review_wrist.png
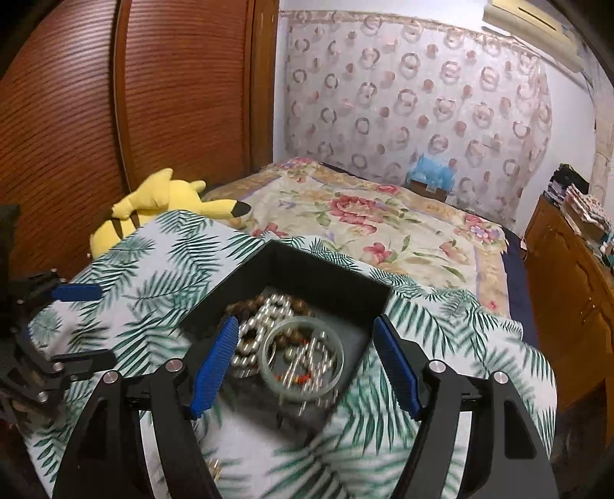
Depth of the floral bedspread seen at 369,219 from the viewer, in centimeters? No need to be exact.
96 centimeters
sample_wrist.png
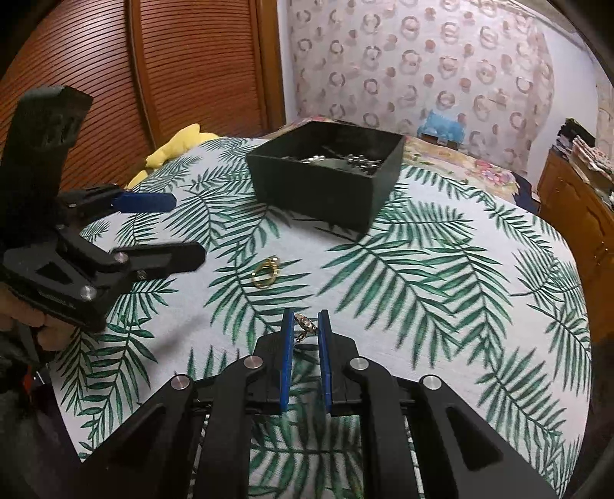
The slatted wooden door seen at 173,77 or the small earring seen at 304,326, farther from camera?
The slatted wooden door
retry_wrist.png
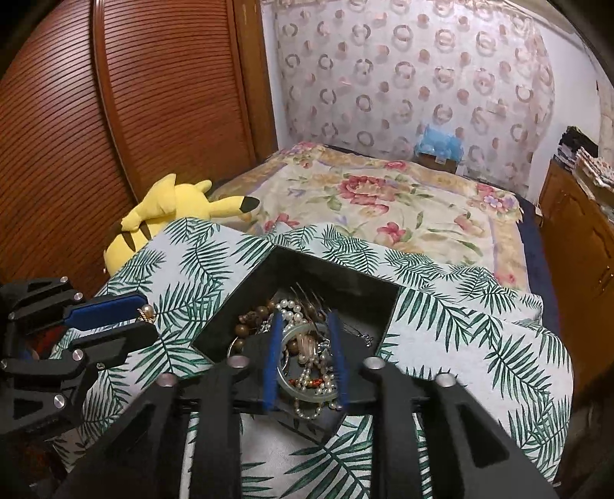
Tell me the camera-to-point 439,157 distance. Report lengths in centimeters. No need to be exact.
141 centimeters
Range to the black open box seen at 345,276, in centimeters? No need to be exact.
21 centimeters
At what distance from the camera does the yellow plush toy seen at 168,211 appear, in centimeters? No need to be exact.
58 centimeters
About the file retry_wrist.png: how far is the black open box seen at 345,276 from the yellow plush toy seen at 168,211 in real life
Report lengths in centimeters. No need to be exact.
58 centimeters
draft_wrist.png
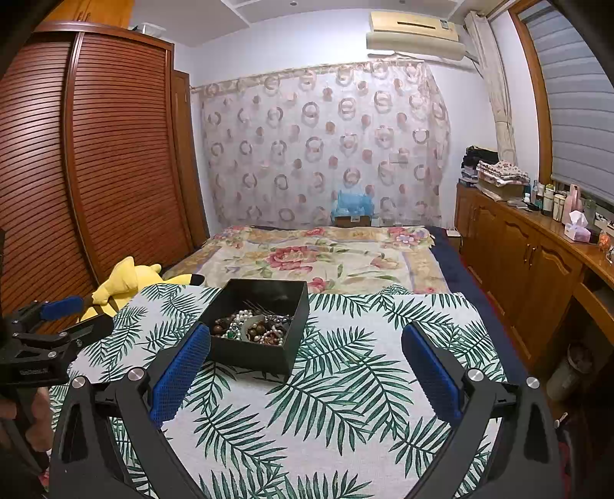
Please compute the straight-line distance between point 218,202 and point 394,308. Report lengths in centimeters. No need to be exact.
229 centimeters
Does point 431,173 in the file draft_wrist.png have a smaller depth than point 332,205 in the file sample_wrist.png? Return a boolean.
False
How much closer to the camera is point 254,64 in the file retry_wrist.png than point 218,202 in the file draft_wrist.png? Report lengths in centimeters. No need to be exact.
83 centimeters
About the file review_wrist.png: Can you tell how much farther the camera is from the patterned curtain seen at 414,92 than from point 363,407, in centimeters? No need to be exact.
116 centimeters
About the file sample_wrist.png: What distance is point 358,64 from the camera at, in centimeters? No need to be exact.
144 centimeters
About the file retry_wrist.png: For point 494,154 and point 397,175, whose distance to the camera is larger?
Point 494,154
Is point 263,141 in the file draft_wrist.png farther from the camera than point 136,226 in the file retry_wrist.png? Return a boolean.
True
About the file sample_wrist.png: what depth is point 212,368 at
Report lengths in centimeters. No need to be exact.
13 centimeters
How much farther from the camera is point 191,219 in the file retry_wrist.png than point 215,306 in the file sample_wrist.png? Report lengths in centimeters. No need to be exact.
24 centimeters
